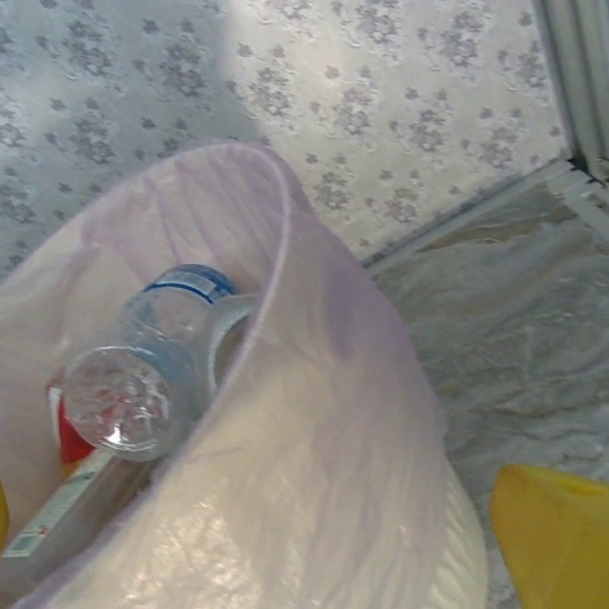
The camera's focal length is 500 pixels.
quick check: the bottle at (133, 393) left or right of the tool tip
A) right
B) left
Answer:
B)
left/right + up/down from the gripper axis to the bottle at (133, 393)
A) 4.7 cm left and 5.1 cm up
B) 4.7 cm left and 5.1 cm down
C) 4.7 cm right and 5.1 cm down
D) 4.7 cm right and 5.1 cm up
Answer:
B)
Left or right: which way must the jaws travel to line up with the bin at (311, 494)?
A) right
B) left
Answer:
A)
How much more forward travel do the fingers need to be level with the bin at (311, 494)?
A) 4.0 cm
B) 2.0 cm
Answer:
A)
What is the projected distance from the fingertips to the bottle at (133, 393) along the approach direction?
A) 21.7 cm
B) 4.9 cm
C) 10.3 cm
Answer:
C)
